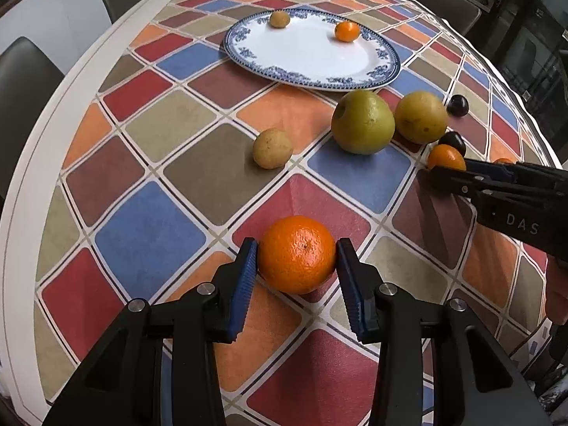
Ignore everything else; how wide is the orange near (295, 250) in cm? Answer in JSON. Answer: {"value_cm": 3.5}
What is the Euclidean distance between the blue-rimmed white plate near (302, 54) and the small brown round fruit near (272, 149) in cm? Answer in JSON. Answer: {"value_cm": 16.0}
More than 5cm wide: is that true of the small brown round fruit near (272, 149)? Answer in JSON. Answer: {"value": false}
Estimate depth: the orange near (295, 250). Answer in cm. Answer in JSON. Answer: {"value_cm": 10.2}
